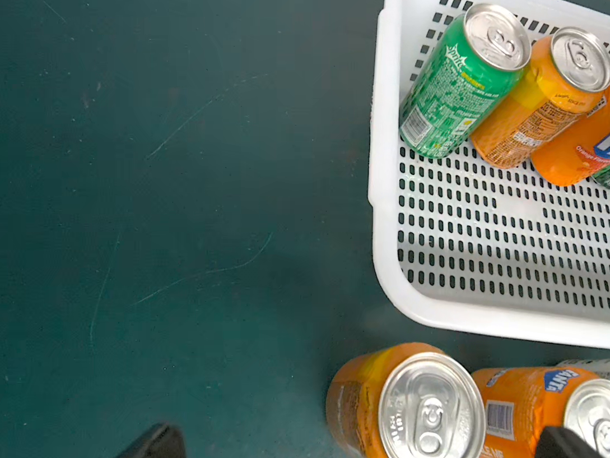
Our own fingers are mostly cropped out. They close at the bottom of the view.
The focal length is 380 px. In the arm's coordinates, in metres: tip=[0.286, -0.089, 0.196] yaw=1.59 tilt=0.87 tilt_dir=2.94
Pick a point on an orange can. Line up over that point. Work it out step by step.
Orange can: pixel (405, 415)
Spot straight below the gripper: (293, 413)
Offset right in the picture ≈ 0.040 m
Offset up in the picture ≈ 0.003 m
Picture right, in the arm's axes = (cos(yaw), sin(yaw)) = (cos(1.59), sin(1.59)) = (-0.019, 1.000)
Picture up, in the arm's axes = (-sin(yaw), cos(yaw)) = (-1.000, -0.019)
Move = offset right × picture right + offset up × picture up = 0.040 × (-0.019, 1.000) + 0.003 × (-1.000, -0.019) = (-0.004, 0.040) m
New position = tip + move = (0.286, -0.089) + (-0.004, 0.040) = (0.282, -0.049) m
Length of the move = √((-0.004)² + 0.040²) = 0.040 m
Already lined up (within 0.02 m)? 0.040 ≥ 0.02, so no
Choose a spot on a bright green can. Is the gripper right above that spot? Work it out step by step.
Bright green can: pixel (473, 71)
Spot straight below the gripper: (293, 413)
Offset right in the picture ≈ 0.099 m
Offset up in the picture ≈ 0.205 m
Picture right, in the arm's axes = (cos(yaw), sin(yaw)) = (cos(1.59), sin(1.59)) = (-0.019, 1.000)
Picture up, in the arm's axes = (-sin(yaw), cos(yaw)) = (-1.000, -0.019)
Move = offset right × picture right + offset up × picture up = 0.099 × (-0.019, 1.000) + 0.205 × (-1.000, -0.019) = (-0.207, 0.095) m
New position = tip + move = (0.286, -0.089) + (-0.207, 0.095) = (0.079, 0.006) m
Length of the move = √((-0.207)² + 0.095²) = 0.228 m
Lined up (within 0.02 m)? 0.228 ≥ 0.02, so no
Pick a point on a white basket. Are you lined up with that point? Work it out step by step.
White basket: pixel (596, 269)
Spot straight below the gripper: (293, 413)
Offset right in the picture ≈ 0.279 m
Offset up in the picture ≈ 0.115 m
Picture right, in the arm's axes = (cos(yaw), sin(yaw)) = (cos(1.59), sin(1.59)) = (-0.019, 1.000)
Picture up, in the arm's axes = (-sin(yaw), cos(yaw)) = (-1.000, -0.019)
Move = offset right × picture right + offset up × picture up = 0.279 × (-0.019, 1.000) + 0.115 × (-1.000, -0.019) = (-0.120, 0.277) m
New position = tip + move = (0.286, -0.089) + (-0.120, 0.277) = (0.166, 0.188) m
Length of the move = √((-0.120)² + 0.277²) = 0.302 m
Lined up (within 0.02 m)? 0.302 ≥ 0.02, so no
